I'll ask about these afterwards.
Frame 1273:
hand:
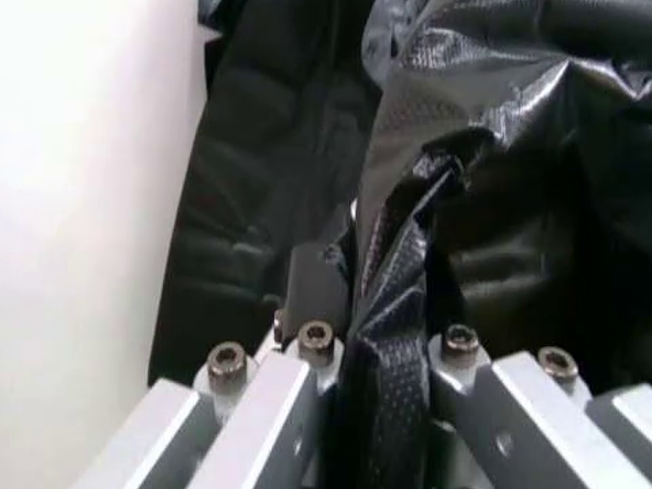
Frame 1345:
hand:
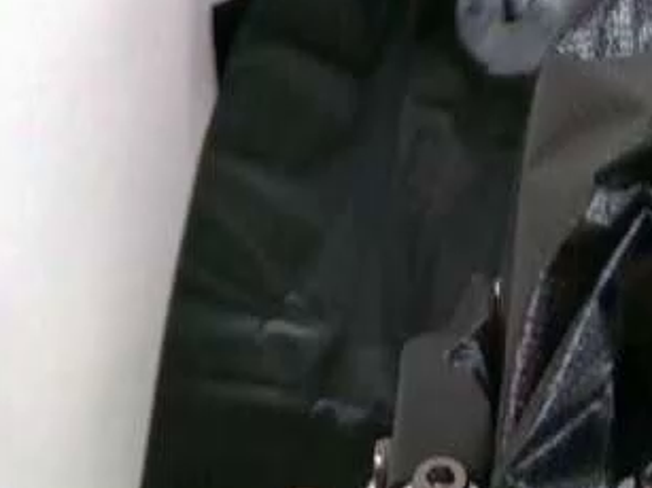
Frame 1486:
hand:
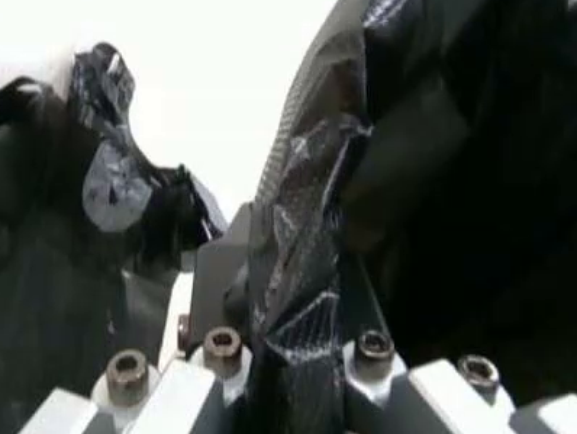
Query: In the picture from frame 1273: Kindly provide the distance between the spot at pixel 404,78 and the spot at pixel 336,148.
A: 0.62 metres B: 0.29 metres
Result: B
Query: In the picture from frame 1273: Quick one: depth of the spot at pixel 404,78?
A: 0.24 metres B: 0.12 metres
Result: B
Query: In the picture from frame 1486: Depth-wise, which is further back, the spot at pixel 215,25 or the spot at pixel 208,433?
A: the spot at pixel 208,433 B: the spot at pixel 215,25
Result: B
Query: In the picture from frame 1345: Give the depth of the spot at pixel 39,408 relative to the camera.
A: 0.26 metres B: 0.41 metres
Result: B
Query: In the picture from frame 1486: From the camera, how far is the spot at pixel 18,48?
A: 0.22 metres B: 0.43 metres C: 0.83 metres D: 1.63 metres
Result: B
